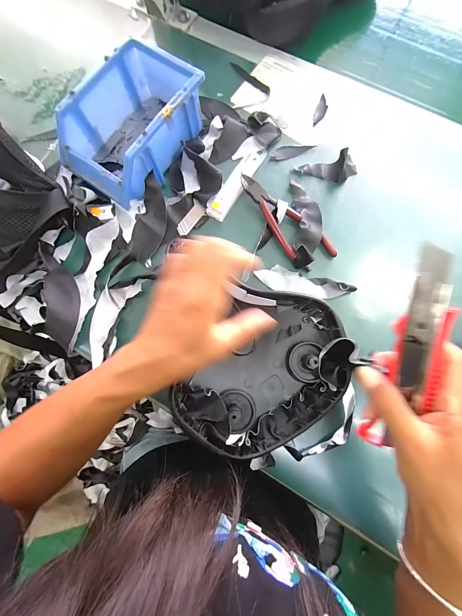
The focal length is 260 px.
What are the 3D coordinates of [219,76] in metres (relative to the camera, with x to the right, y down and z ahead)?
(-0.018, -0.358, 0.402)

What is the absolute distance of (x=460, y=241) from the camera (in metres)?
0.33

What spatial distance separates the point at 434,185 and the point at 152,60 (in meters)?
0.41

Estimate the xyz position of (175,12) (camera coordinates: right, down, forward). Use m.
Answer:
(-0.091, -0.484, 0.426)

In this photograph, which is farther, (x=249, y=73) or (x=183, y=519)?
(x=249, y=73)

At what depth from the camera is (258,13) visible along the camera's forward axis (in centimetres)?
37.6

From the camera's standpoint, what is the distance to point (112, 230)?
34.2cm

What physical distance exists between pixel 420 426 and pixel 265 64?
20.43 inches

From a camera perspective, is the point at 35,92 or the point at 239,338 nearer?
the point at 239,338

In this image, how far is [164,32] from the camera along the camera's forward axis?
0.42 metres

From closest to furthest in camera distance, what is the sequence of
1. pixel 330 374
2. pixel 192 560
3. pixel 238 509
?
pixel 192 560
pixel 238 509
pixel 330 374

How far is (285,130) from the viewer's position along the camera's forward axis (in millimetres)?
379

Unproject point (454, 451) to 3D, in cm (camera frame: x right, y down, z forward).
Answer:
(14.5, 9.3, 16.9)

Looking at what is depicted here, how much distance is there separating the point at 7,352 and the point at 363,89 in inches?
36.59

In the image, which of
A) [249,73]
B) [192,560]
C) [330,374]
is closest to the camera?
[192,560]

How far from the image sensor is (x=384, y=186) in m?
0.36

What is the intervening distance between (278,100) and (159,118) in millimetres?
199

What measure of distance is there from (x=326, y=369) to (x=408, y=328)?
0.288 ft

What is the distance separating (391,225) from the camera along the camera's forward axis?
0.35 m

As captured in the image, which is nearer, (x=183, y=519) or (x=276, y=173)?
(x=183, y=519)

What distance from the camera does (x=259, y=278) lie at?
0.33 m

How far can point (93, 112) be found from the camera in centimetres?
34.6

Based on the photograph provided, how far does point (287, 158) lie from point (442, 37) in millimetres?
346
